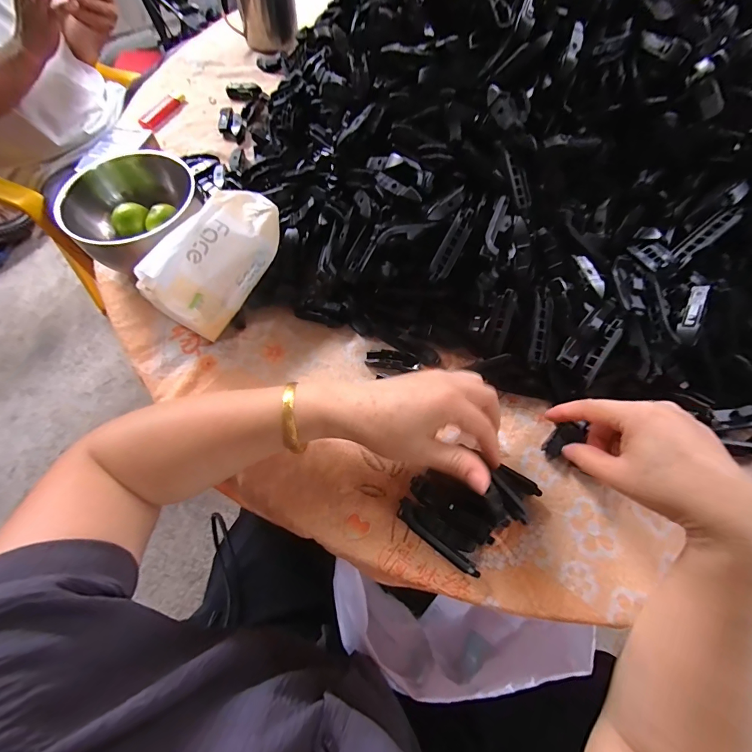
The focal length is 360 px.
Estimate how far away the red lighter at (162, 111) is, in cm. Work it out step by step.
Edge pixels: (142, 128), (184, 95)
True size ≈ 7.9 cm
Size in pixels = √((184 − 142)² + (128 − 95)²) = 53 px
Depth = focal length × true size / size in pixels = 360 × 7.9 / 53 = 53.7 cm
